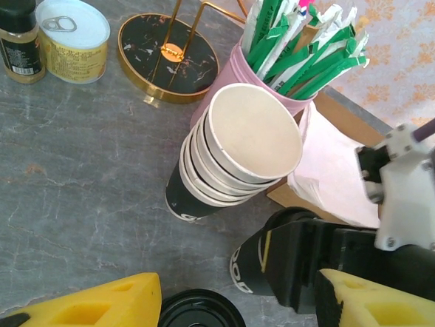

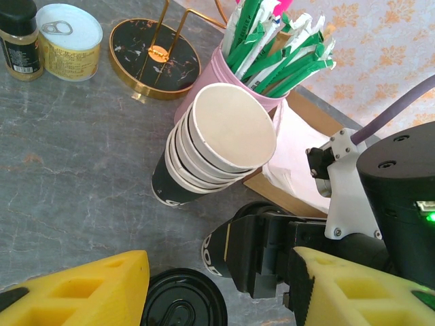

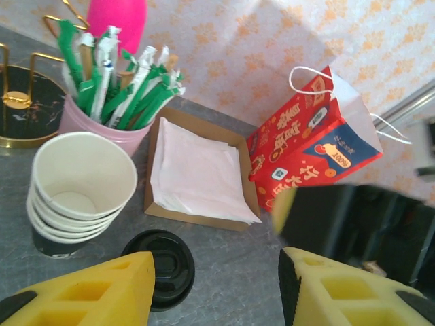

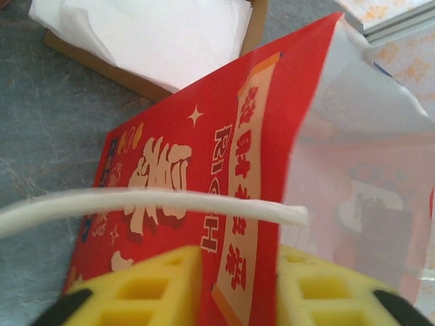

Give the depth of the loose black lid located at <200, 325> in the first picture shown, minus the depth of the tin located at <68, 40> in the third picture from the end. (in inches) -2.7 inches
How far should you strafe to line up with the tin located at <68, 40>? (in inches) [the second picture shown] left by 7.3 inches
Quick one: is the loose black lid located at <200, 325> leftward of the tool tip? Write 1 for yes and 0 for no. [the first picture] 1
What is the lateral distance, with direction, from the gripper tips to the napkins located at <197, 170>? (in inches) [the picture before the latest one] left by 1.6 inches
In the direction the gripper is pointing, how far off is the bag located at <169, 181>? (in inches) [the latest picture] 2.6 inches
